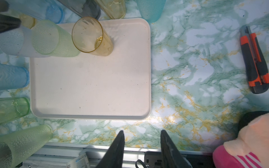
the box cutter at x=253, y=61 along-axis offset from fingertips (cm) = 16.8
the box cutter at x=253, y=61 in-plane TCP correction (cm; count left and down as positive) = [-28.3, -2.4]
